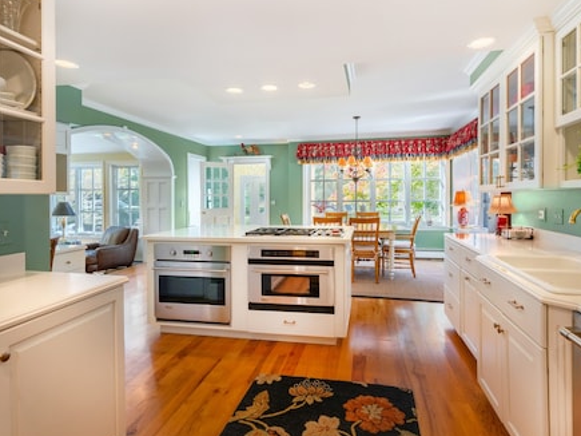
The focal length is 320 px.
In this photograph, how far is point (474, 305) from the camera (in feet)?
7.57

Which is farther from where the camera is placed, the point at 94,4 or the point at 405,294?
the point at 405,294

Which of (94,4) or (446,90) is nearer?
(94,4)

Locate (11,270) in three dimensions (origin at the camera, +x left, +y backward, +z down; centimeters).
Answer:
(145, -174, 27)

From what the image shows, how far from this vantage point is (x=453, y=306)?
2.91 meters

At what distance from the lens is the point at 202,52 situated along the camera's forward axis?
2.38m

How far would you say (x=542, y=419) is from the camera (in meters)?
1.34

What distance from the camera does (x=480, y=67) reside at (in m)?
3.11

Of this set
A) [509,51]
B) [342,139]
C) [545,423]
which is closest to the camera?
[545,423]

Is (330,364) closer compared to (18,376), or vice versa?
(18,376)

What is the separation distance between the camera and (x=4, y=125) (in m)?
1.40

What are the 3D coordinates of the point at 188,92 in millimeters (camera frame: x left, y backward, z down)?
(1289, -4095, -1607)

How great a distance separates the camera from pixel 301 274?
2752 mm

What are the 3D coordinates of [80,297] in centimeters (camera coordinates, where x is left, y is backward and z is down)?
(85, -136, 32)

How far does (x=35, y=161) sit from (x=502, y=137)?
316cm

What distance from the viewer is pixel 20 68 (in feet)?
4.89

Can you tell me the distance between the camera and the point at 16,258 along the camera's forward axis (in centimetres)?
177

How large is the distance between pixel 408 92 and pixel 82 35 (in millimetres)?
3549

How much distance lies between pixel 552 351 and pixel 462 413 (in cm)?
89

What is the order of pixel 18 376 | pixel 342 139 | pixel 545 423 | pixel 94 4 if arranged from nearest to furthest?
pixel 18 376
pixel 545 423
pixel 94 4
pixel 342 139

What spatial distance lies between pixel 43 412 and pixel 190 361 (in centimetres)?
145

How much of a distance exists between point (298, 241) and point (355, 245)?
2.26 metres

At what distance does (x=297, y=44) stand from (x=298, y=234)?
1.56 meters
